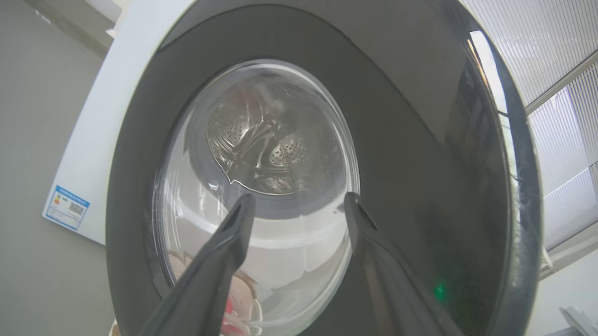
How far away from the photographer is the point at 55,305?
15.99 inches

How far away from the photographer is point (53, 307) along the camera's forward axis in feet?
1.325
